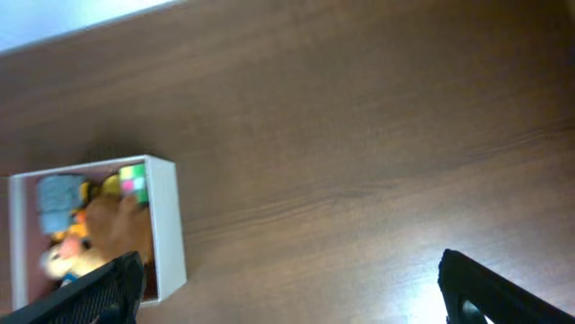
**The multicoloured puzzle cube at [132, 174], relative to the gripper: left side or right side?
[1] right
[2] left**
2

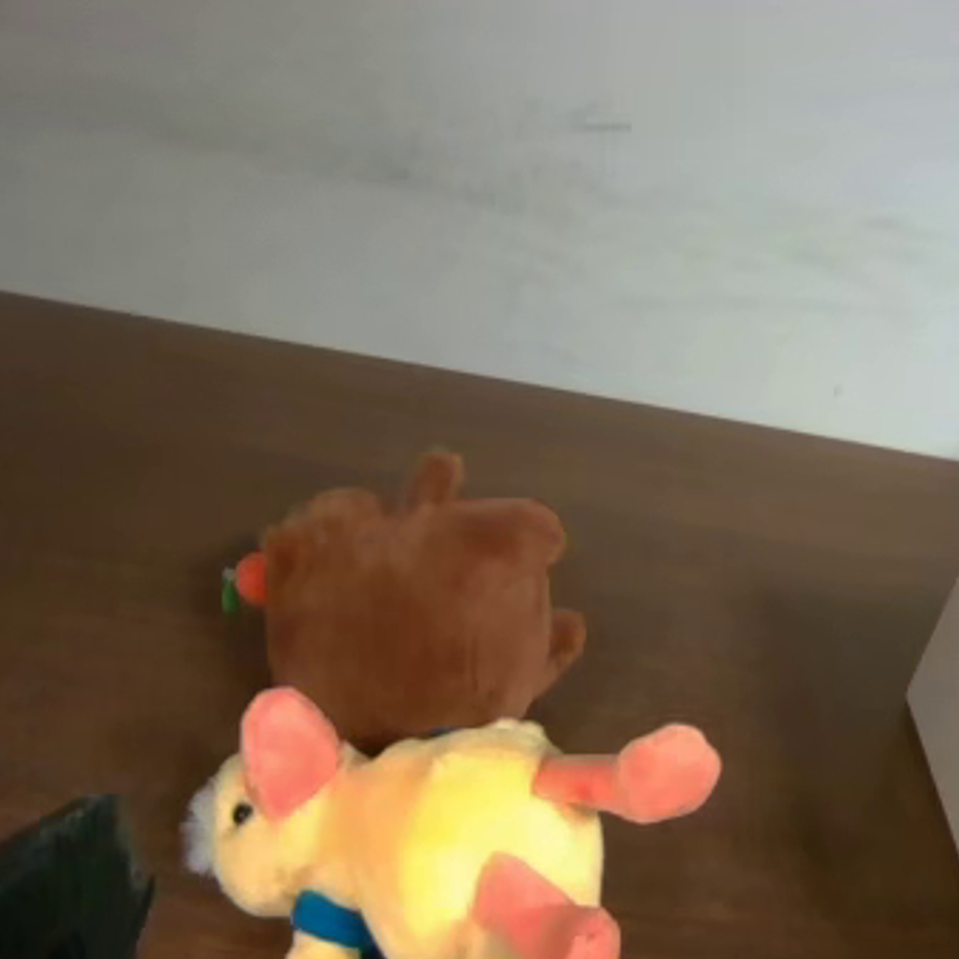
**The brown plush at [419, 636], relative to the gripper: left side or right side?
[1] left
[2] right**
1

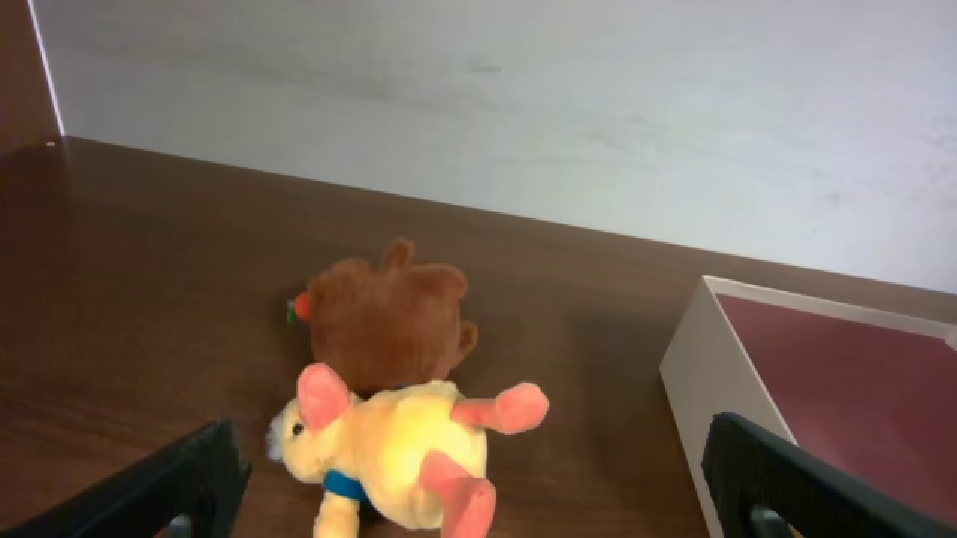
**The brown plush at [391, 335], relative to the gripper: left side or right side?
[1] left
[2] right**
1

